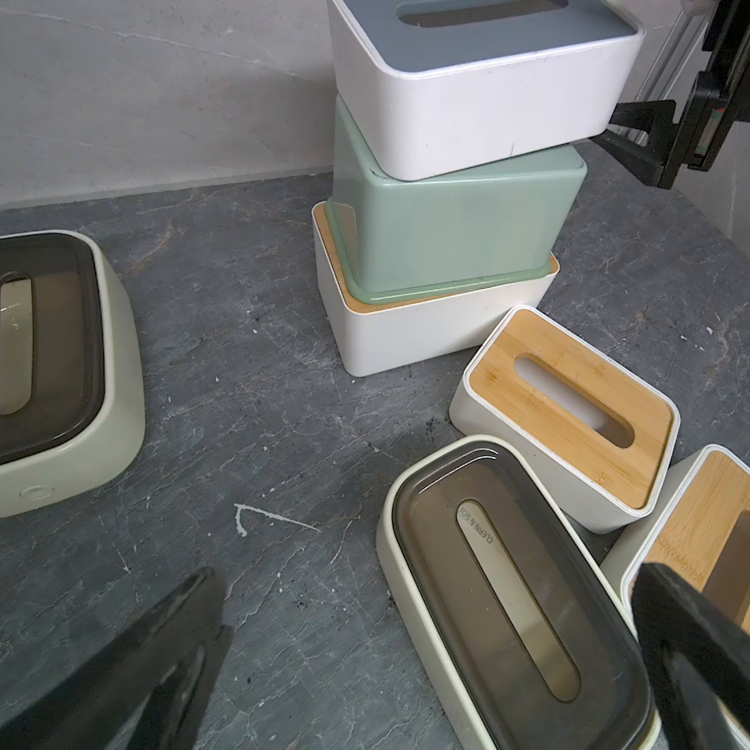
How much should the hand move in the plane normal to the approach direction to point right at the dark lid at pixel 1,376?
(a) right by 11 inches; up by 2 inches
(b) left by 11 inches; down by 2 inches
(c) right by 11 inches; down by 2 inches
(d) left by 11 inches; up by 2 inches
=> (b) left by 11 inches; down by 2 inches
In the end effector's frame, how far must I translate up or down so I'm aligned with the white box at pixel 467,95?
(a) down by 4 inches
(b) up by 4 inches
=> (b) up by 4 inches
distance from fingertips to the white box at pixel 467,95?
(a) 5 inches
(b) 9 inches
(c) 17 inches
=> (b) 9 inches
